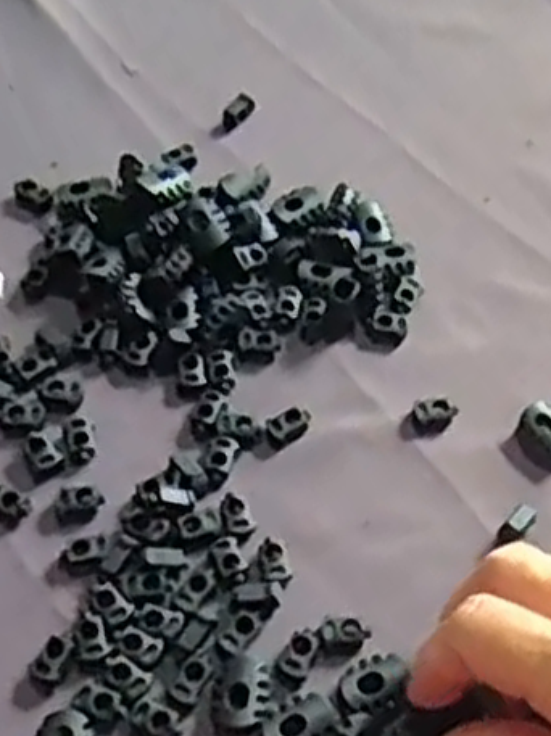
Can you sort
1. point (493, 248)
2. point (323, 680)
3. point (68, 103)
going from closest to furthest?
point (323, 680), point (493, 248), point (68, 103)

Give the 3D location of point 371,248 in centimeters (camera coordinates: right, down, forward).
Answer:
(3.7, -4.6, 42.7)

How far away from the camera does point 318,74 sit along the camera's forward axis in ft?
1.631

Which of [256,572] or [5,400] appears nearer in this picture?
[256,572]

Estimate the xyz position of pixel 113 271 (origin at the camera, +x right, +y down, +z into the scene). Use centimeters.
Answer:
(-5.9, -3.5, 41.3)

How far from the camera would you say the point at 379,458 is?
1.262 feet

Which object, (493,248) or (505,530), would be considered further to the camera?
(493,248)

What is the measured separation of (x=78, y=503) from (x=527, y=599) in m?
0.152

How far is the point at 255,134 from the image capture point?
1.538 ft

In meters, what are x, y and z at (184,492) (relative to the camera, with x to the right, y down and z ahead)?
(-0.029, 0.040, 0.368)

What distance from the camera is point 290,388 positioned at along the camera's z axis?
39.8 cm

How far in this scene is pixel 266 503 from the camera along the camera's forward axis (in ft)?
1.218

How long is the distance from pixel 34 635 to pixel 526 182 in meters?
0.260

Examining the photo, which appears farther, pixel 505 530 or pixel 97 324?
pixel 97 324

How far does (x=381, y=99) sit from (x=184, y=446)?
193 mm

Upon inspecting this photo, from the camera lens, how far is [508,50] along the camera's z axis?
50.5 centimetres

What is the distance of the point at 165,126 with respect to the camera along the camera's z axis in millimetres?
475

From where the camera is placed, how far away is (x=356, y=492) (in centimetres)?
37.7

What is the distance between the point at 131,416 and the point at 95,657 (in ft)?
0.286

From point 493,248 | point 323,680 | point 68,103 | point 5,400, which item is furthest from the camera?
point 68,103

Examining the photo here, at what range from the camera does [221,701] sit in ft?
1.090

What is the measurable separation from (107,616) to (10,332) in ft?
0.390

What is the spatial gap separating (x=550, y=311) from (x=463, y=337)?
0.038 metres
